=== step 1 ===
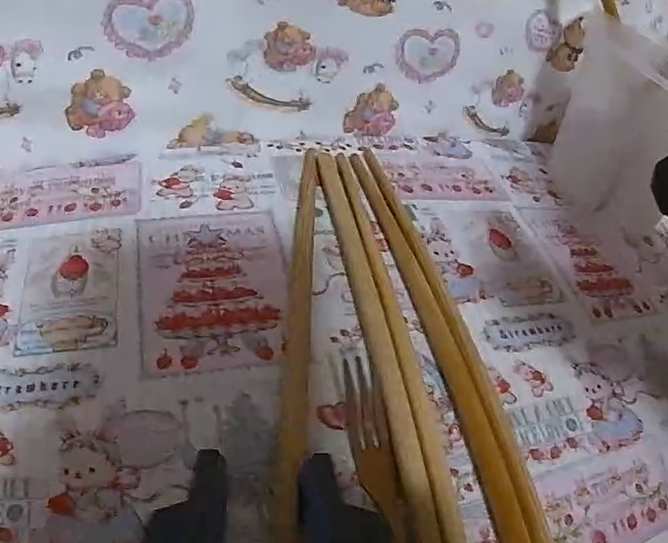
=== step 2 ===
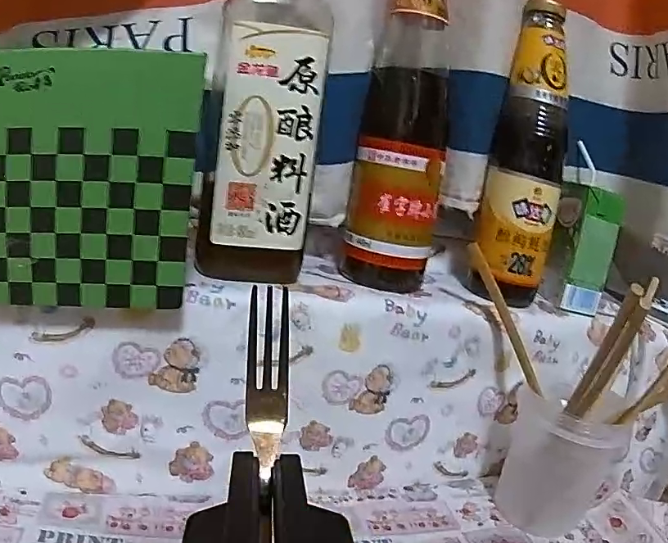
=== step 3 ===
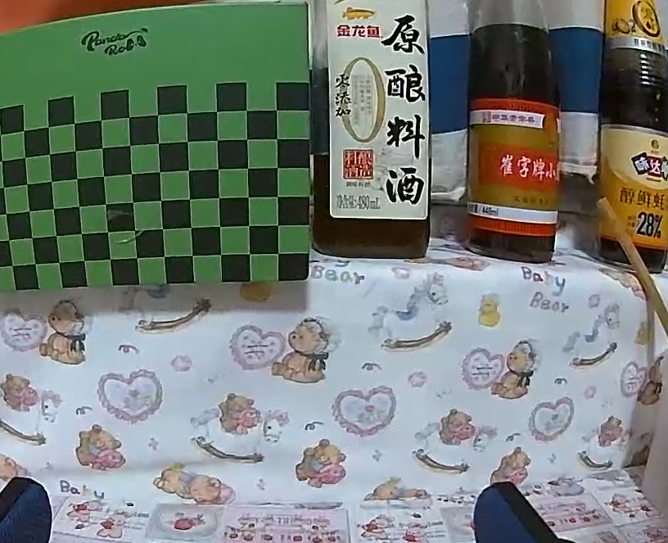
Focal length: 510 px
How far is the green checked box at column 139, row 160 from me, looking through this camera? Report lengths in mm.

213 mm.

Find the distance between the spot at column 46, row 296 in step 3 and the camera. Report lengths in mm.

238 mm.

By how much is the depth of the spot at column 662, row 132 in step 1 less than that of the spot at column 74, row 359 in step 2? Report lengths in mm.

59 mm.

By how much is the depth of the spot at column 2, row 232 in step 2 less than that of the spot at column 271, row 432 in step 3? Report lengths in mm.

64 mm.

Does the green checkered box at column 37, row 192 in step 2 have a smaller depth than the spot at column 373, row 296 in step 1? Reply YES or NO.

NO.

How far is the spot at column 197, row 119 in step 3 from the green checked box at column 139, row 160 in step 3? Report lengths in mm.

32 mm.

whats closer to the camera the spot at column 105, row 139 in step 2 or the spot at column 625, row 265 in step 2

The spot at column 105, row 139 in step 2.

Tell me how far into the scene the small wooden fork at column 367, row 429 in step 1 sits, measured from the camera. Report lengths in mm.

142 mm.

